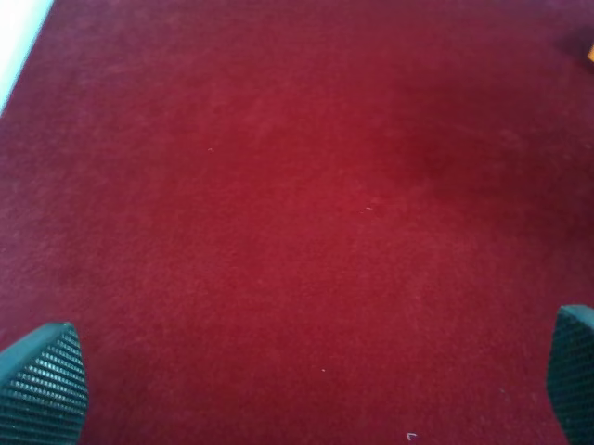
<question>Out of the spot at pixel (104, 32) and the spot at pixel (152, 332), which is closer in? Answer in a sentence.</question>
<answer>The spot at pixel (152, 332) is closest.</answer>
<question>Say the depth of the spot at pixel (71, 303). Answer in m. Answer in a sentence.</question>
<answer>It's about 0.387m away.</answer>
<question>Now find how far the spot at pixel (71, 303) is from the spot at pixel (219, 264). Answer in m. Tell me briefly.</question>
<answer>Around 0.102m, point to point.</answer>
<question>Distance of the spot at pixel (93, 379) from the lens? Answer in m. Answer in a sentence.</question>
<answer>I'd estimate 0.358m.</answer>
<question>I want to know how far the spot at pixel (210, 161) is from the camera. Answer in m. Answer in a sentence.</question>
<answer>Its depth is about 0.460m.</answer>
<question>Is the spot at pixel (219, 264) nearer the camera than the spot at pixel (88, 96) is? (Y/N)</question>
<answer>Y.</answer>
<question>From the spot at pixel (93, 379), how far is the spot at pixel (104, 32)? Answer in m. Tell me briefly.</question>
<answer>About 0.341m apart.</answer>
